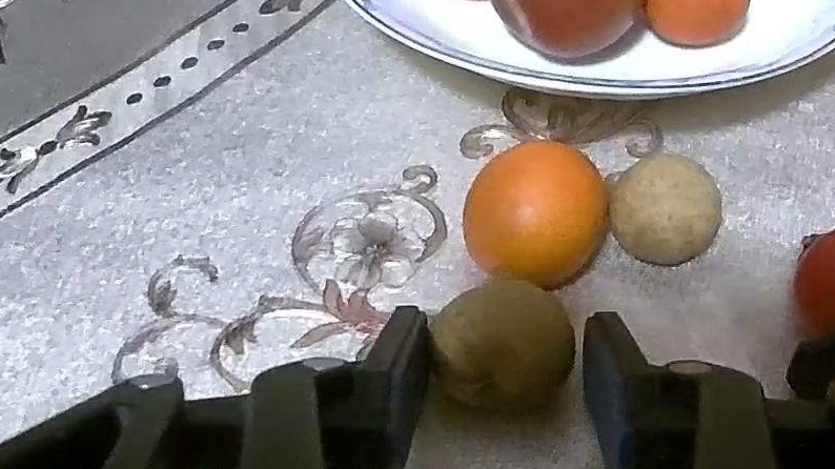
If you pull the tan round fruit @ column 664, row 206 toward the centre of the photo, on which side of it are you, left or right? Left
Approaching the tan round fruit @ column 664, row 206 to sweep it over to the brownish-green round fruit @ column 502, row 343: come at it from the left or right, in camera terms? Right
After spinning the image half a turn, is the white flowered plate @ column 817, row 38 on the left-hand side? Yes
